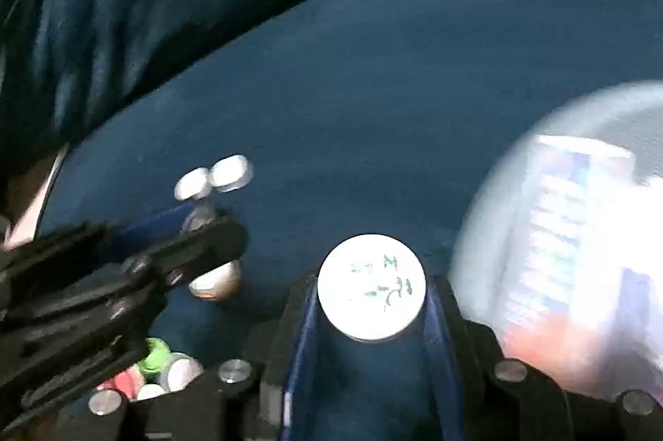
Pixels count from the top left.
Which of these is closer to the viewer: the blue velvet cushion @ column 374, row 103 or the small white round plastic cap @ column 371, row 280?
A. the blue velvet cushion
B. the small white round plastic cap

B. the small white round plastic cap

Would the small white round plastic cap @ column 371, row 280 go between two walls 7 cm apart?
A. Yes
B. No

A. Yes

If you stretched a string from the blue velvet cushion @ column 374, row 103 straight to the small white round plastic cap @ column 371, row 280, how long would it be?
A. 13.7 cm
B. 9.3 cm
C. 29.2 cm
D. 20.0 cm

C. 29.2 cm

